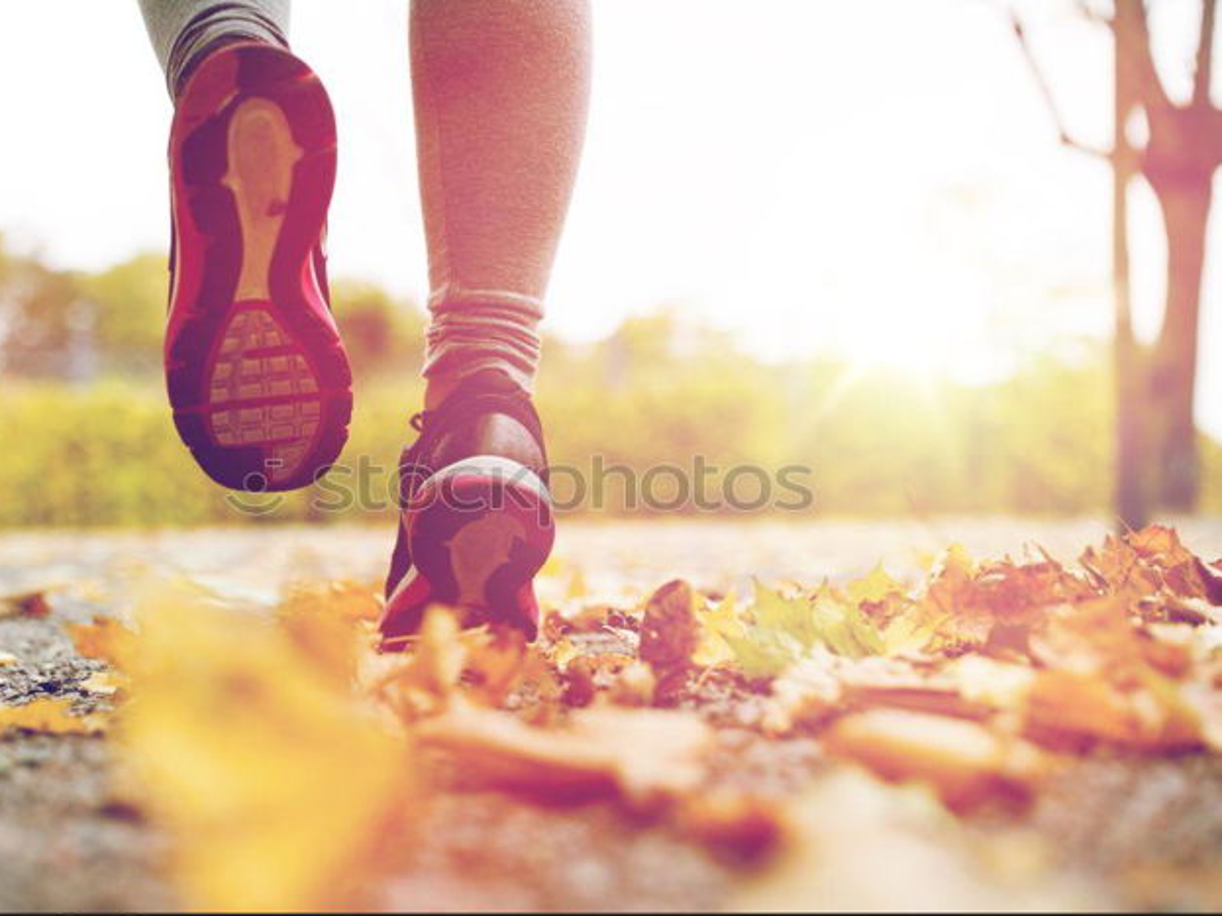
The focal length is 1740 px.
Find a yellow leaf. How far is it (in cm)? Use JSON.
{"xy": [254, 758], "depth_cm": 57.3}
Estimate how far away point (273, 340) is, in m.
0.956
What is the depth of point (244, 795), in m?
0.568
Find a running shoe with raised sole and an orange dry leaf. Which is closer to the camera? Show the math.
Running shoe with raised sole: pixel (255, 273), depth: about 94.5 cm
Orange dry leaf: pixel (573, 750), depth: about 64.5 cm
Compare the depths: 64.5 < 94.5
Closer to the camera: orange dry leaf
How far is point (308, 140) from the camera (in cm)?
94.2
